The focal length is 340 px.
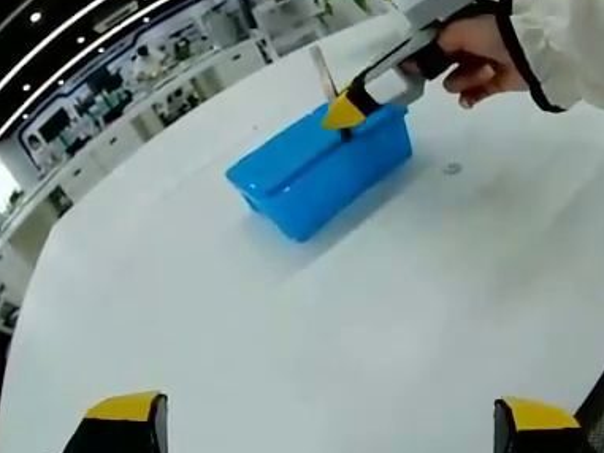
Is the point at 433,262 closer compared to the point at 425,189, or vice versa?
the point at 433,262

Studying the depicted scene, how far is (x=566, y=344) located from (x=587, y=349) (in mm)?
14

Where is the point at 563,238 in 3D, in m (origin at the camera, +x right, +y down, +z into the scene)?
(0.181, 0.007, 0.181)

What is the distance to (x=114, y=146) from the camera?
2274 mm

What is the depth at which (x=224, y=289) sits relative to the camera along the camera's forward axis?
297 mm

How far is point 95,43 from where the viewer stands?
3.974m

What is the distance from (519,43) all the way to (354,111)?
0.141 m

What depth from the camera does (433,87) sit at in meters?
0.426

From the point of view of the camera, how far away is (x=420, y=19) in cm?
18.4

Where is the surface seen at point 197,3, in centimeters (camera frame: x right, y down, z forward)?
(-171.7, -345.6, 420.6)

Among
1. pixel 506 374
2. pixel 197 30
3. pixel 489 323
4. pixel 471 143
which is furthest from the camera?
pixel 197 30

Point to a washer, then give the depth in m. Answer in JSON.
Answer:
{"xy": [451, 165], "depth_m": 0.288}

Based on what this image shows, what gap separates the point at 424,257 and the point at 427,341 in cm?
6.7

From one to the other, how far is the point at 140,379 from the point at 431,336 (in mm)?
250

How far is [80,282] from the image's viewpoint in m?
0.470

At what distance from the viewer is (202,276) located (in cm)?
32.5

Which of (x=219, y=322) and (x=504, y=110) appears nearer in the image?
(x=219, y=322)

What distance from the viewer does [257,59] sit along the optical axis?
8.174ft
